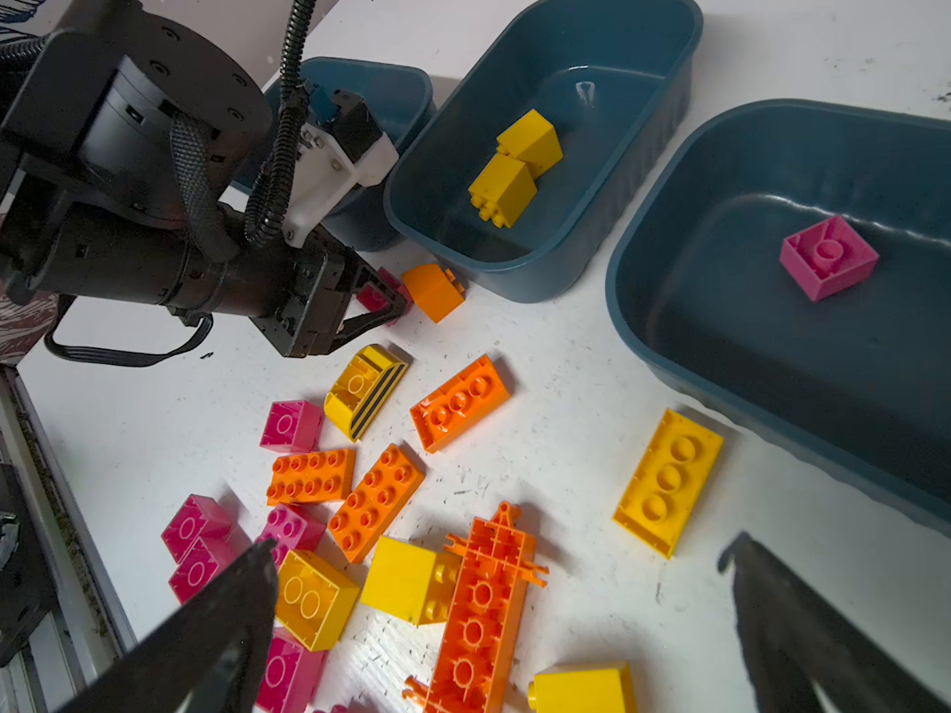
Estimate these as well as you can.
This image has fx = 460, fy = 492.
For a loop over y counting up from 0 in top-left-origin pixel coordinates, which is reached first, the yellow oblong brick @ (668, 480) or the small orange brick @ (434, 289)?
Answer: the small orange brick
To move the yellow oblong brick @ (668, 480) away from the middle of the image, do I slide it right or left?
Answer: right
Reading the photo left to right like a line of English text, do you come to the magenta brick @ (828, 257) before or after the photo's centre?
Answer: after
Which one, the magenta brick @ (828, 257) or the yellow oblong brick @ (668, 480), is not the leftmost of the two?
Answer: the magenta brick
